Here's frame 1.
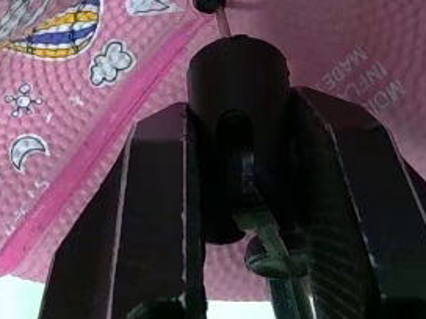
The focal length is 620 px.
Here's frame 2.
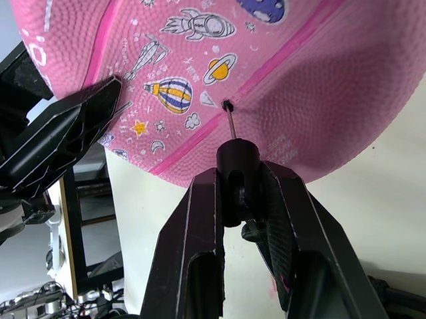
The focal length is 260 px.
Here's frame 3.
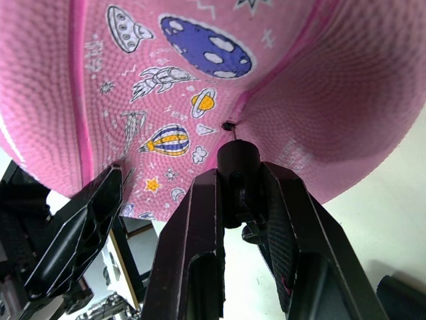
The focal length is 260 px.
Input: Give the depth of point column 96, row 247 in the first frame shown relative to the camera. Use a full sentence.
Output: In camera coordinates, point column 96, row 247 in the first frame shown has a depth of 6.6 centimeters.
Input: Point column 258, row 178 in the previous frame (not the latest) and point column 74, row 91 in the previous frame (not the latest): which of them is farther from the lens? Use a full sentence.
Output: In terms of distance to the camera, between point column 258, row 178 in the previous frame (not the latest) and point column 74, row 91 in the previous frame (not the latest) the larger belongs to point column 74, row 91 in the previous frame (not the latest).
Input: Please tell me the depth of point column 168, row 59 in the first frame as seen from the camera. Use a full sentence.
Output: The camera is separated from point column 168, row 59 in the first frame by 12.0 centimeters.
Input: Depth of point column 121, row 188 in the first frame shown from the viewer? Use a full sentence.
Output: The distance between the lens and point column 121, row 188 in the first frame shown is 7.1 centimeters.
